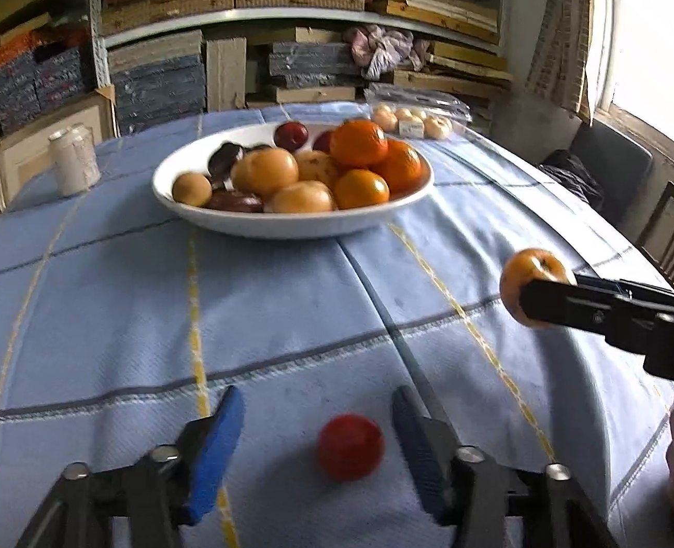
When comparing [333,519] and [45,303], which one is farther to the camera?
[45,303]

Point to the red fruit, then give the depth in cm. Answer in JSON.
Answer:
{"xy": [351, 447], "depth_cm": 10.4}

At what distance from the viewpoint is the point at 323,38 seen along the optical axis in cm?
113.6

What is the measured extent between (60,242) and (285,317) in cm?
25.2

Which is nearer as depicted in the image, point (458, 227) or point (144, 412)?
point (144, 412)

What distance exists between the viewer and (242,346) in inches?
6.28

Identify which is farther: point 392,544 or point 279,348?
point 279,348

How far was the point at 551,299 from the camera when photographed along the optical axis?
11.6 cm

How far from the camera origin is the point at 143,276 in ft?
0.638

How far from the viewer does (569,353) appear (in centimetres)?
16.3

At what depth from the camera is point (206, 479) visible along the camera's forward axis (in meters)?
0.066

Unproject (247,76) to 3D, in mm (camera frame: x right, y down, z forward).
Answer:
(-381, -904, 1203)

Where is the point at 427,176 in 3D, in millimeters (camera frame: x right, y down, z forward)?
(79, -86, 262)

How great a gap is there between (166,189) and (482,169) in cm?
39.2

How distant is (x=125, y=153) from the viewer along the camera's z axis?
0.405 m

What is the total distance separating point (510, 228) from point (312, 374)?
0.811 feet

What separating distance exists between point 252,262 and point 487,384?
16.5 cm

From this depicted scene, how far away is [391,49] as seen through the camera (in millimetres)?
1114
